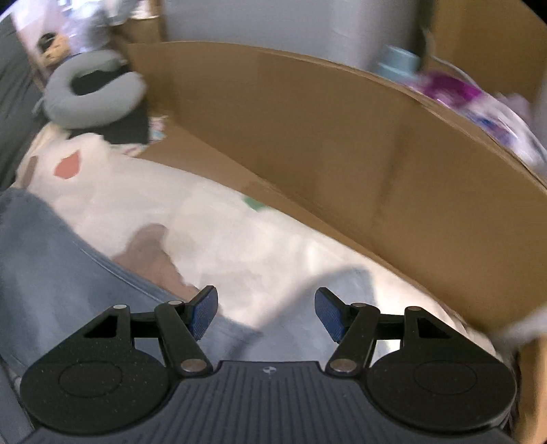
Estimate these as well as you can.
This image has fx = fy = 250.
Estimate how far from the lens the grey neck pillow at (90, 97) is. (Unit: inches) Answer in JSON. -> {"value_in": 15.8}
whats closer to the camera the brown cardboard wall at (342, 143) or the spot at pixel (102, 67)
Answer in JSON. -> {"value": "brown cardboard wall at (342, 143)"}
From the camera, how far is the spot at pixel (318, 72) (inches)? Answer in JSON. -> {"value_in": 8.8}
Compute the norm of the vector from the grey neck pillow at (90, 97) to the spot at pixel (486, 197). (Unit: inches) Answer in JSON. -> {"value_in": 27.3}
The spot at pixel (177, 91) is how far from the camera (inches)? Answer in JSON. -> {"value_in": 18.4}
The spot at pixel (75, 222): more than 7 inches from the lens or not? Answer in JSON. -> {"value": true}
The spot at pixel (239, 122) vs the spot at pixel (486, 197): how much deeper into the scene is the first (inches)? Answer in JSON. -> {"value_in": 8.9}
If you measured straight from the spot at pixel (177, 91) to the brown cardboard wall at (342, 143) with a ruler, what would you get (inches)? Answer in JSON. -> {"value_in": 16.2}
